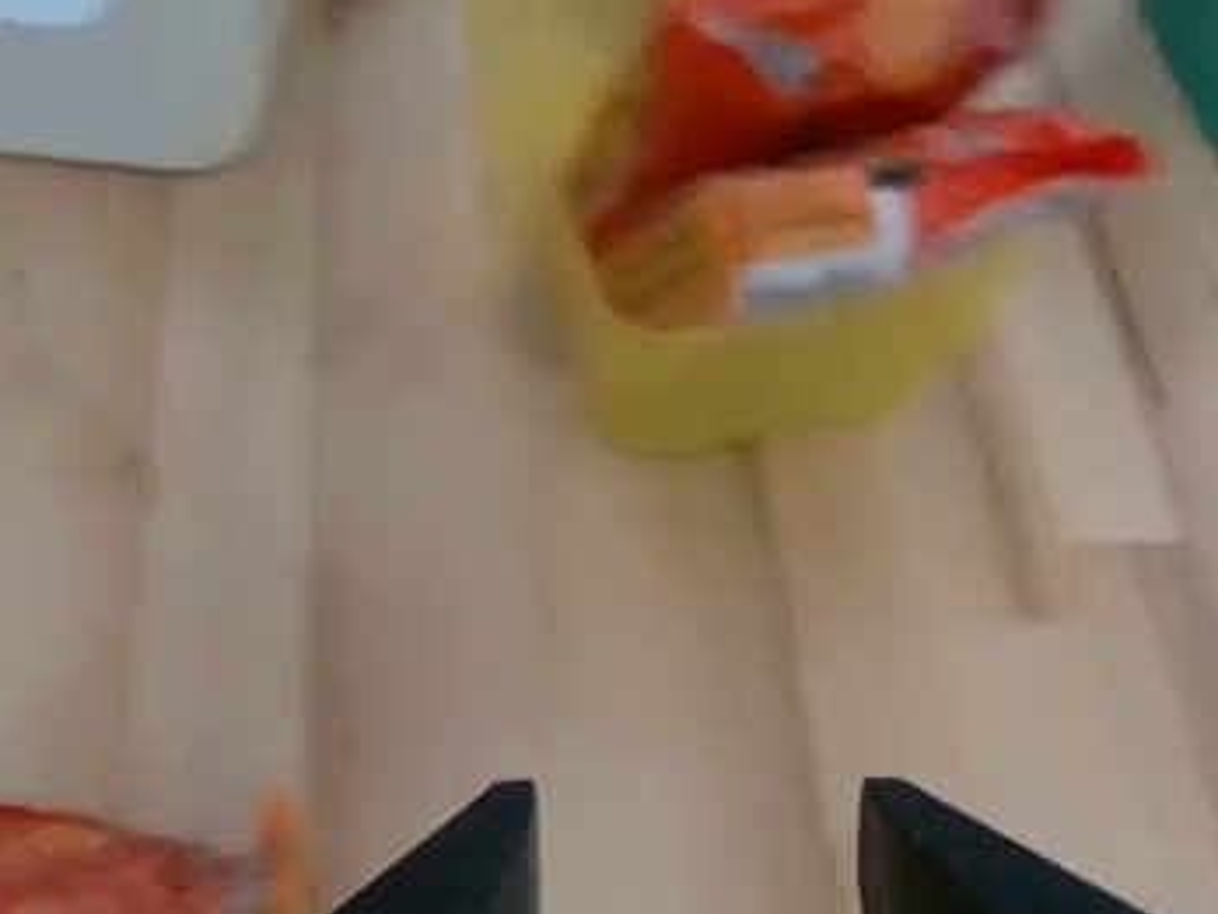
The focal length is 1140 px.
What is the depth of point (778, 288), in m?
0.255
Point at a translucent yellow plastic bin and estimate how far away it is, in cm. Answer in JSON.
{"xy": [694, 390], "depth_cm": 33.3}
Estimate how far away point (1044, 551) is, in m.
0.351
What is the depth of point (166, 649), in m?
0.311
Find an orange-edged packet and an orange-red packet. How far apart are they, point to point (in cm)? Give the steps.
Orange-edged packet: at (778, 236), depth ≈ 25.2 cm
Orange-red packet: at (778, 75), depth ≈ 26.6 cm
Difference across the image ≈ 4.3 cm
Depth difference = 26.6 − 25.2 = 1.4 cm
Distance = √(difference across the image² + depth difference²) = √(4.3² + 1.4²) = 4.5 cm
